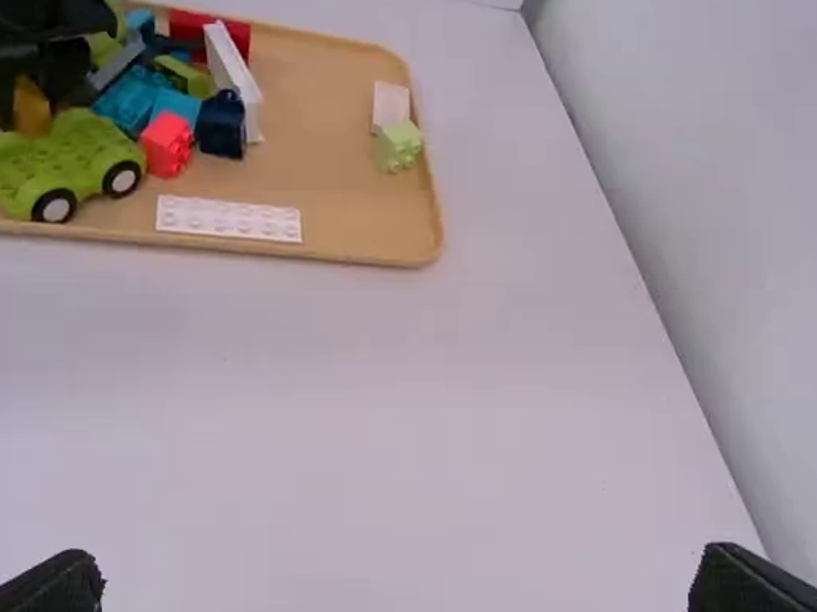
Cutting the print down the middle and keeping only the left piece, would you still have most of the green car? Yes
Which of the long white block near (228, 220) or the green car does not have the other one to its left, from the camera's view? The green car
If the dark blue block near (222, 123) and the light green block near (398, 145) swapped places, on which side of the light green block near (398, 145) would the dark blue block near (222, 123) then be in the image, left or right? Right
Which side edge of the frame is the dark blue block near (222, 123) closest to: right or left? Left
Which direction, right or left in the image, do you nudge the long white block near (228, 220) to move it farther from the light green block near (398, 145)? Left
